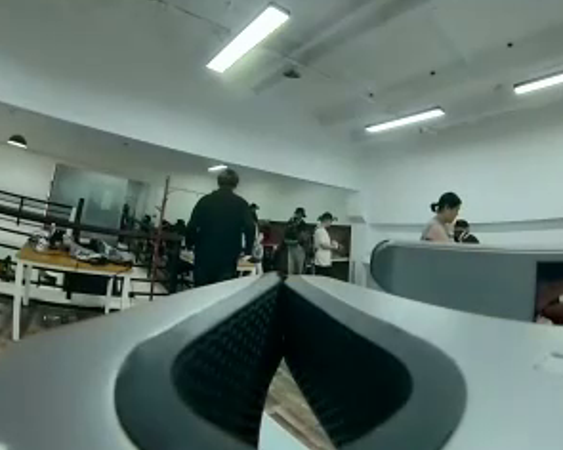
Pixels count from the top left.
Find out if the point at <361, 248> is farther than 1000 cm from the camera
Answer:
nope
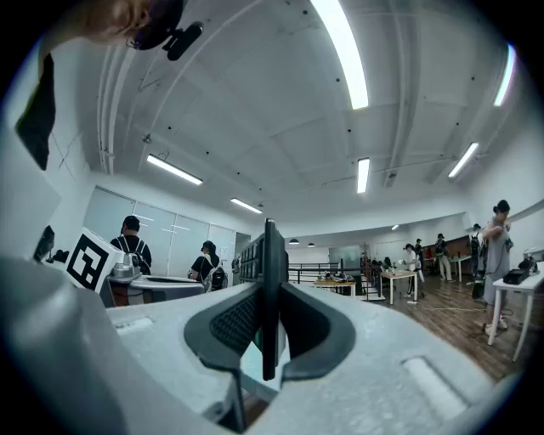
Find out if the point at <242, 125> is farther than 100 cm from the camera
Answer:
yep
